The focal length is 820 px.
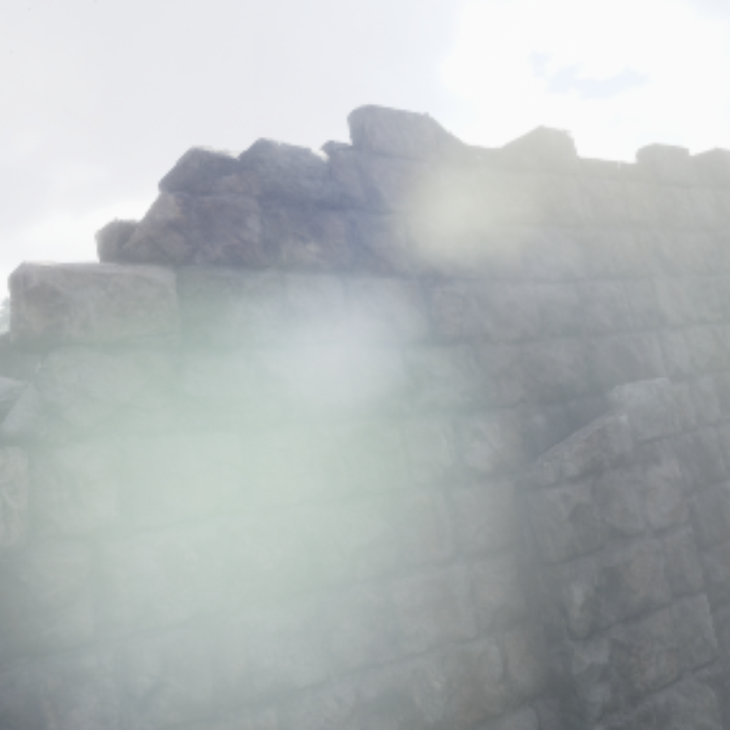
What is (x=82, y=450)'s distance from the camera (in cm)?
366

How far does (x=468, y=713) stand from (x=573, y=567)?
39.3 inches

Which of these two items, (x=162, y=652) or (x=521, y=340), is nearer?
(x=162, y=652)

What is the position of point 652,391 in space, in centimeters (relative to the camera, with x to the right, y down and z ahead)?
(198, 16, 558)

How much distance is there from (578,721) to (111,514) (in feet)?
9.67

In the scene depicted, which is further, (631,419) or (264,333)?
(631,419)

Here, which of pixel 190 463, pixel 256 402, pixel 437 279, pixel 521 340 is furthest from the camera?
pixel 521 340

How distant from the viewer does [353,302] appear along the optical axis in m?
4.67

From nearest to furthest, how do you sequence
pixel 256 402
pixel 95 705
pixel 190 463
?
1. pixel 95 705
2. pixel 190 463
3. pixel 256 402

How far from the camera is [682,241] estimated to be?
682 centimetres

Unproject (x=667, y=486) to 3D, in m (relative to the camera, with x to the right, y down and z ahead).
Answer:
(2.05, 0.79, 5.56)

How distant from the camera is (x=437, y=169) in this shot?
530cm

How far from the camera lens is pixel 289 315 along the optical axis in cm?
440

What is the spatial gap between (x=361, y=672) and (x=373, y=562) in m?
0.52

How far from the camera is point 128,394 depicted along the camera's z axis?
3822 mm

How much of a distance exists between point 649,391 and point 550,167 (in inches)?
69.3

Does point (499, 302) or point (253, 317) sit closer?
point (253, 317)

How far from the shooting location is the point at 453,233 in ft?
17.3

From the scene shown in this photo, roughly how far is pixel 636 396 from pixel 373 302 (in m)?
2.00

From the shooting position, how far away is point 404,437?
15.4 ft

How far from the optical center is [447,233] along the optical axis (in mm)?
5234

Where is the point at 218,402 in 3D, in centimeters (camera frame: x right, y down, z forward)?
(-71, 16, 407)

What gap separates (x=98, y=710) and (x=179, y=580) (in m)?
0.57
